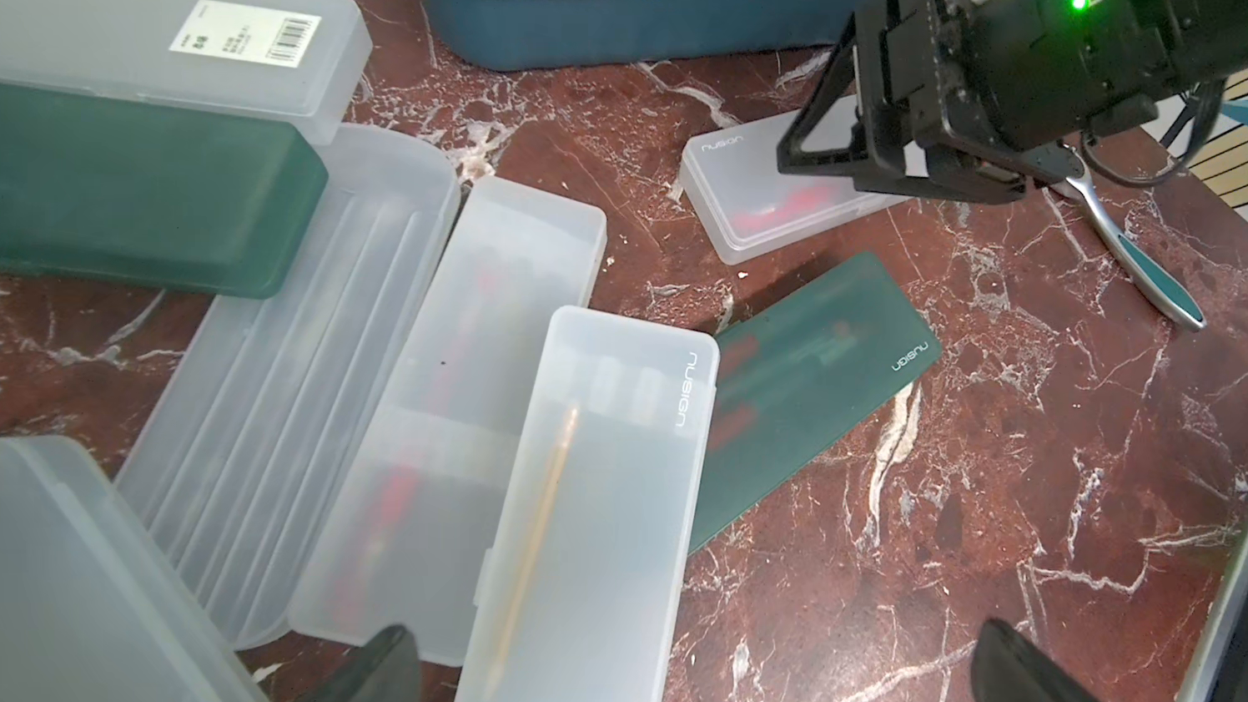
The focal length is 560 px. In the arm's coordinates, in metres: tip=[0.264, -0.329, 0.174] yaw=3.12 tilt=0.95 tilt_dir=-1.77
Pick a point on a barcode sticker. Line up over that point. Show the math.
Barcode sticker: pixel (230, 31)
Spot straight below the gripper: (613, 632)
Error right in the image ~ -0.193 m
Error up in the image ~ 0.235 m
Image right, in the arm's axes = (cos(yaw), sin(yaw)) = (cos(3.12), sin(3.12)) = (-1.000, 0.022)
Image up, in the arm's axes = (-sin(yaw), cos(yaw)) = (-0.022, -1.000)
Move = error right * image right + error up * image up = -0.193 * (-1.000, 0.022) + 0.235 * (-0.022, -1.000) = (0.188, -0.239) m
Goal = tip + move = (0.264, -0.329) + (0.188, -0.239) = (0.452, -0.568) m
Distance to move = sqrt(0.188**2 + (-0.239)**2) = 0.304 m
Lined up already (within 0.02 m)? 0.304 >= 0.02, so no
